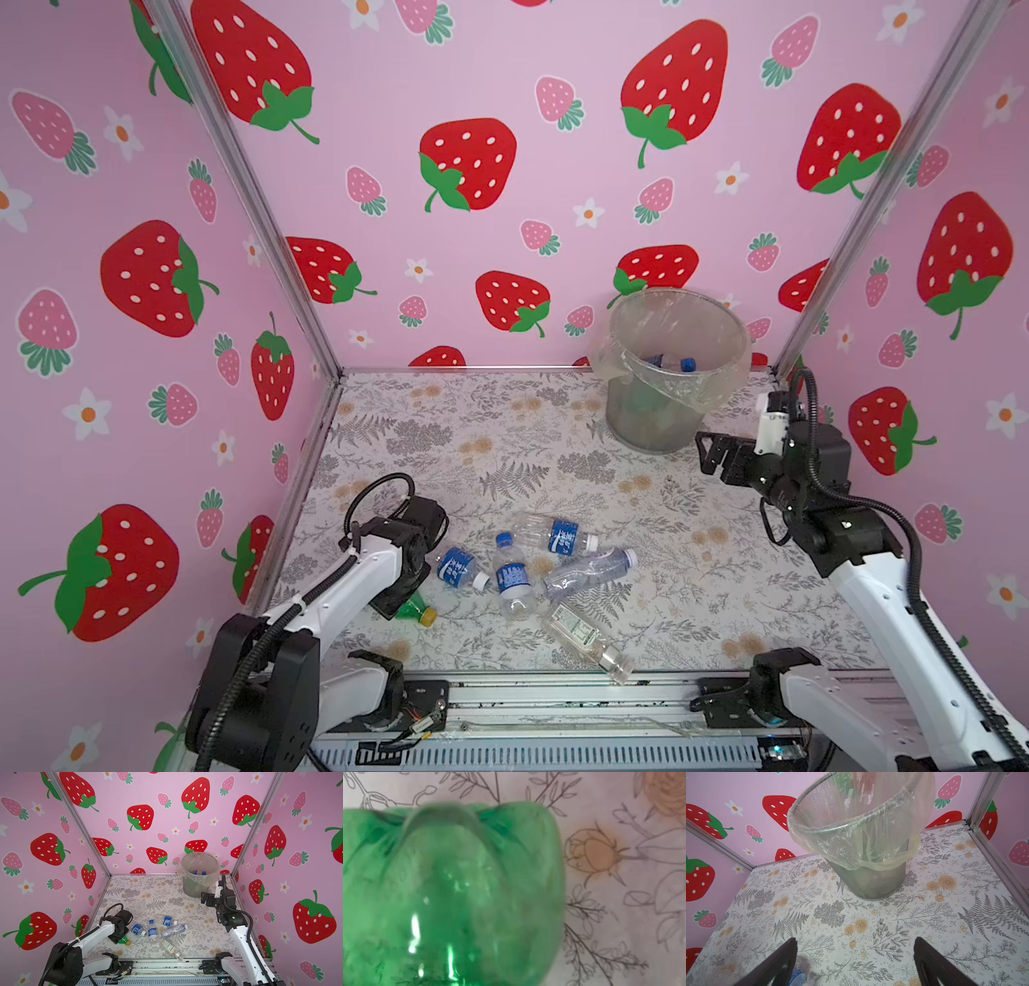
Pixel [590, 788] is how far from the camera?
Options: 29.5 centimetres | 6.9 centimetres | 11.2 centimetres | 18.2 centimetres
11.2 centimetres
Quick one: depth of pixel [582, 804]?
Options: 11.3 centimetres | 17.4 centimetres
11.3 centimetres
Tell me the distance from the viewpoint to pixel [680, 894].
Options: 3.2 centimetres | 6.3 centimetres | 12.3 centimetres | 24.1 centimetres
12.3 centimetres
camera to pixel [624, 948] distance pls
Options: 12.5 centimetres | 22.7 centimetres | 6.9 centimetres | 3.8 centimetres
12.5 centimetres
